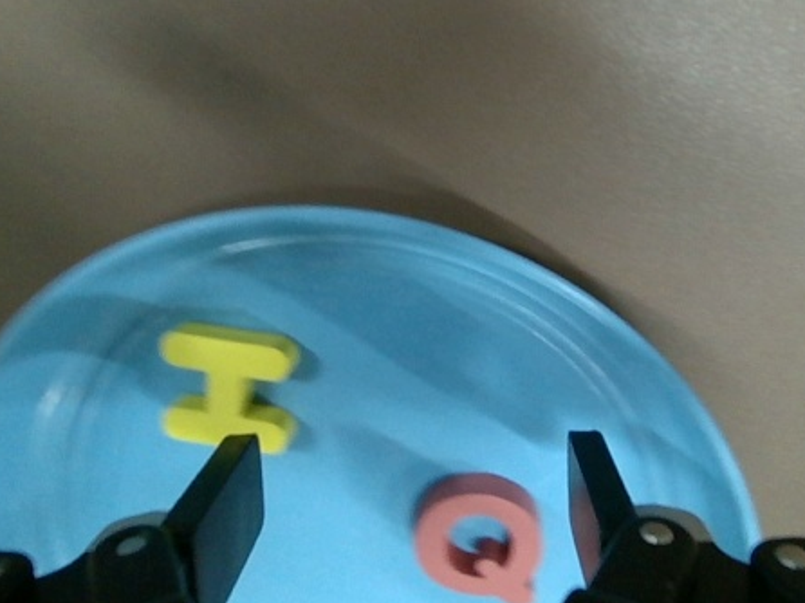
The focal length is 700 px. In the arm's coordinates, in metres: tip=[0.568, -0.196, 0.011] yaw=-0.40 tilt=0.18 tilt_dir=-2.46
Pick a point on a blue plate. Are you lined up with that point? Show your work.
Blue plate: at (453, 356)
Where the gripper would land: (421, 423)
Gap right in the picture ≈ 0.008 m
Gap up in the picture ≈ 0.020 m
Picture right, in the arm's axes = (cos(yaw), sin(yaw)) = (cos(-0.40), sin(-0.40)) = (0.921, -0.389)
Picture up, in the arm's axes = (-sin(yaw), cos(yaw)) = (0.389, 0.921)
Move = gap right × picture right + gap up × picture up = 0.008 × (0.921, -0.389) + 0.020 × (0.389, 0.921) = (0.015, 0.015) m
Target = tip + move = (0.568, -0.196) + (0.015, 0.015) = (0.583, -0.181) m
Distance to move = √(0.015² + 0.015²) = 0.021 m
Lined up (within 0.02 m)? 0.021 ≥ 0.02, so no
